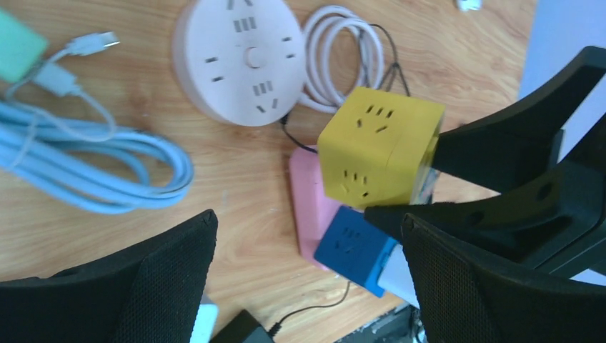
Which direction, left or right from the camera's perspective, does the green charger plug travel if someone pushes it directly toward the yellow cube socket?
A. left B. right
B
If the robot pushed the green charger plug sideways toward the yellow cube socket, would it push to the right or left, as seen by the camera?
A. right B. left
A
